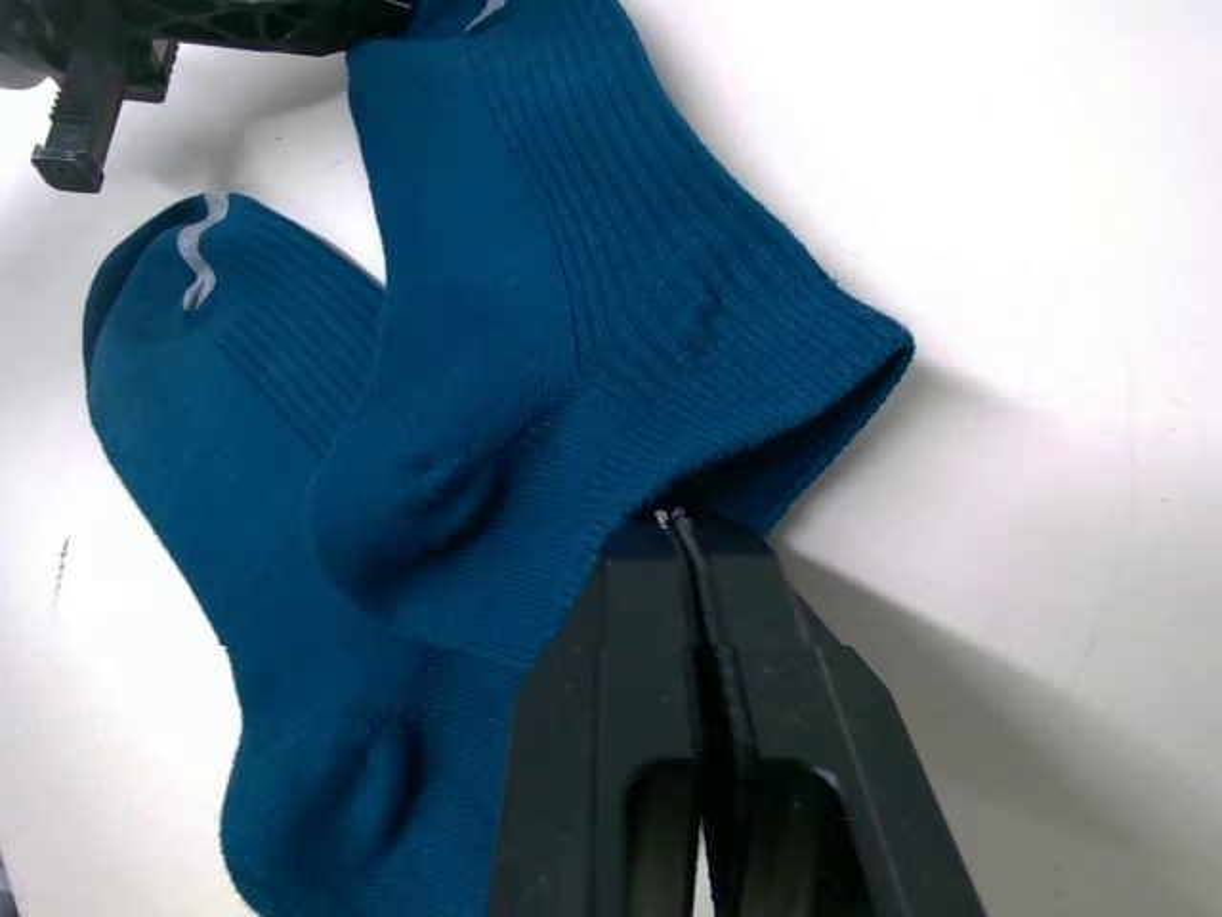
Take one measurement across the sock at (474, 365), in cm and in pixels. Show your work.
True span: about 9.1 cm
Edges: (308, 512), (711, 158)
Span in the image = sqrt((711 - 308)^2 + (512 - 158)^2) = 536 px
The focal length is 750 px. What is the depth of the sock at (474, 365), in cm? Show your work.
Distance from the camera = focal length * true span / span in the image = 750 * 9.1 / 536 = 12.7 cm
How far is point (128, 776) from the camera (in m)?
0.150
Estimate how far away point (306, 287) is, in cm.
16.9
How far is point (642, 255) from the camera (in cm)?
12.1
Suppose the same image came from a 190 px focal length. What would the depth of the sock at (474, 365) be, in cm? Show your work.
Distance from the camera = focal length * true span / span in the image = 190 * 9.1 / 536 = 3.2 cm
